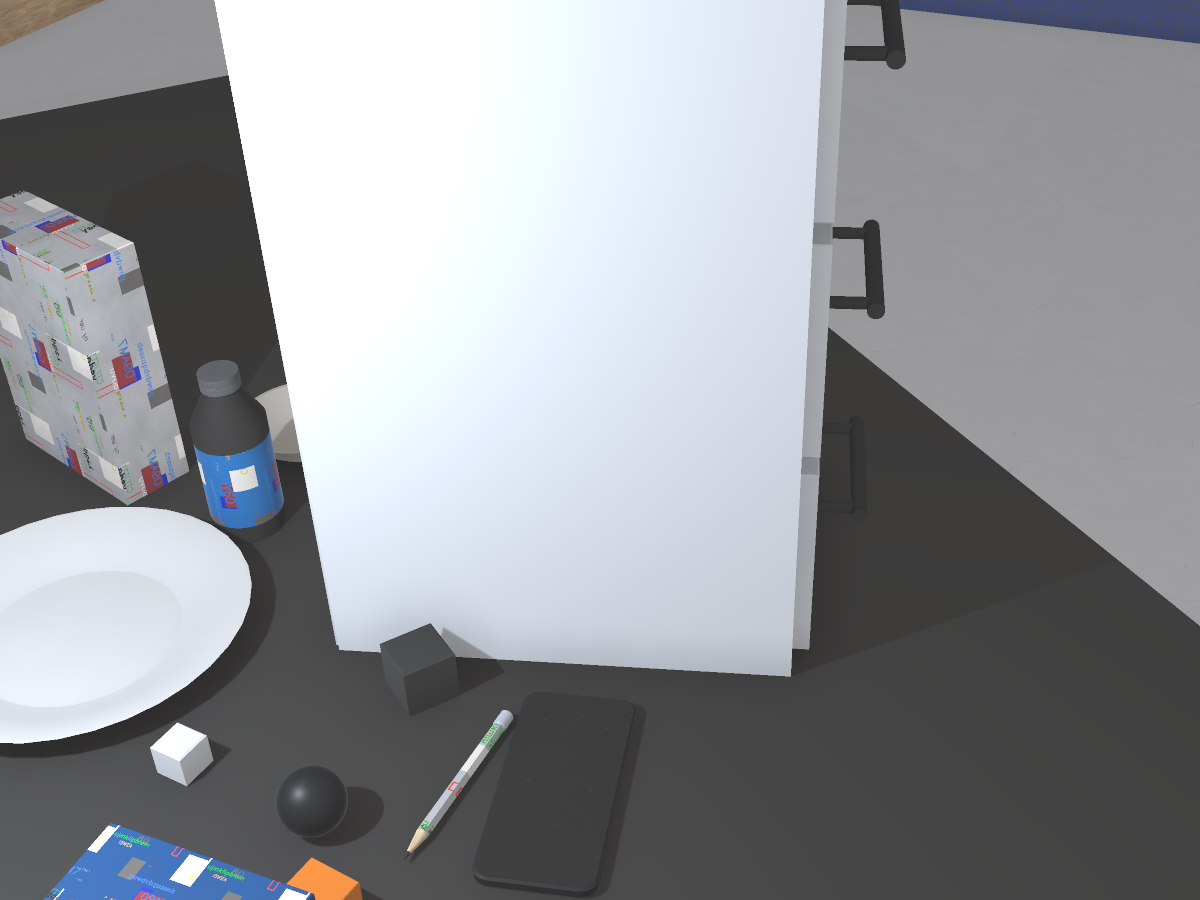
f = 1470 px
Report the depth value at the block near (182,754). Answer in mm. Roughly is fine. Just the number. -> 916
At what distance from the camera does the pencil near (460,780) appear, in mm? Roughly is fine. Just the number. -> 911
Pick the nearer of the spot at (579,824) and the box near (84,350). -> spot at (579,824)
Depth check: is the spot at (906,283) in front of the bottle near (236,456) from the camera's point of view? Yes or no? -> No.
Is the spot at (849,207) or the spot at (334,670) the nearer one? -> spot at (334,670)
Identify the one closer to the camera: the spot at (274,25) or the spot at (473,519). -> spot at (274,25)
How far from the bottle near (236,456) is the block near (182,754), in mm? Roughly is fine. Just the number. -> 249
